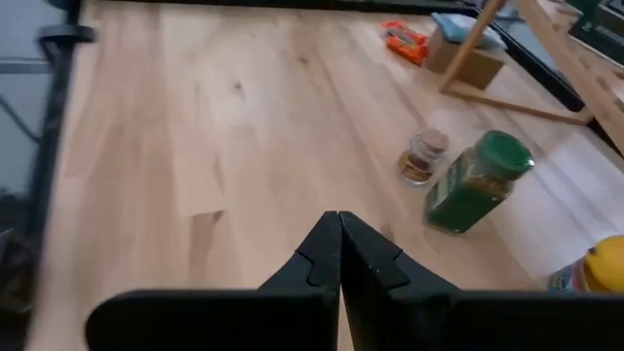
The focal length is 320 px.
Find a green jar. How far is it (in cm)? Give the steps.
Pixel: (473, 186)
Endpoints: (434, 225), (519, 140)
Size in the image = √((519 − 434)² + (225 − 140)²) = 120 px
True size ≈ 10.9 cm
Depth = focal length × true size ÷ size in the image = 320 × 10.9 ÷ 120 = 29.1 cm
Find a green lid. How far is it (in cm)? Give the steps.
Pixel: (503, 155)
Endpoints: (482, 136), (520, 175)
Size in the image = √((520 − 482)² + (175 − 136)²) = 54 px
True size ≈ 4.2 cm
Depth = focal length × true size ÷ size in the image = 320 × 4.2 ÷ 54 = 24.9 cm
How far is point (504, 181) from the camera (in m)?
0.257
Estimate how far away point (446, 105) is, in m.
0.466
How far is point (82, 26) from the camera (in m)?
0.405
